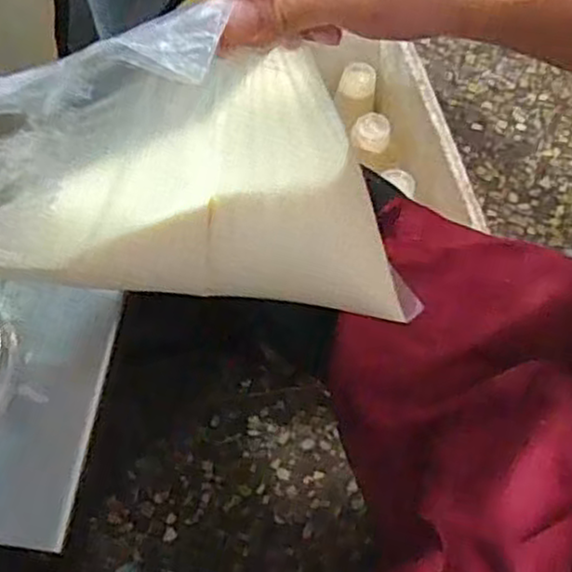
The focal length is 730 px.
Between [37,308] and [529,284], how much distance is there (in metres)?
0.34

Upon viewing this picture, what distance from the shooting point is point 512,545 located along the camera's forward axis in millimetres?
439

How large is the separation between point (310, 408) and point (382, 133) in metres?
0.39

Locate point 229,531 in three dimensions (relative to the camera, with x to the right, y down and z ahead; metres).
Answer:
(-0.070, 0.303, 0.906)

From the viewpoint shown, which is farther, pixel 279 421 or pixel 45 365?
pixel 279 421

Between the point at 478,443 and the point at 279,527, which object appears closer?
the point at 478,443

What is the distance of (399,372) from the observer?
513 millimetres

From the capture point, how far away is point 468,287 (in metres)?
0.52

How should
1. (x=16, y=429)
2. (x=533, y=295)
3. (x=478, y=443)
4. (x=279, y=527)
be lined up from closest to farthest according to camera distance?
1. (x=16, y=429)
2. (x=478, y=443)
3. (x=533, y=295)
4. (x=279, y=527)

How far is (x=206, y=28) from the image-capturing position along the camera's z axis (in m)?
0.30

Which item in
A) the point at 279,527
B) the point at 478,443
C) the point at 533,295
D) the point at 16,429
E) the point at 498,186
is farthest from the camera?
the point at 498,186

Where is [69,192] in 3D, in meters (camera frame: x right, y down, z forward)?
(-0.108, -0.047, 0.361)

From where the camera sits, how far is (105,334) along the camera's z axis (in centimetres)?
44.2

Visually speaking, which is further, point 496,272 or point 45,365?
point 496,272

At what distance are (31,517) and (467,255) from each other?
33.5 centimetres

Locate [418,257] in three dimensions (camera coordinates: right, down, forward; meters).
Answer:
(0.094, -0.021, 0.522)

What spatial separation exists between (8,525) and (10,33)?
1.342 ft

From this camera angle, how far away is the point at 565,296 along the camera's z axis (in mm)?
536

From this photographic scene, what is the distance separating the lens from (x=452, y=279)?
52.1cm

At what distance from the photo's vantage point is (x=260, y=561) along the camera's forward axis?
0.89 meters

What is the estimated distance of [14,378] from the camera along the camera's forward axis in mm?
432

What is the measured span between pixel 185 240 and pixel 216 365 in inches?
24.52

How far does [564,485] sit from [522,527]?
39 millimetres
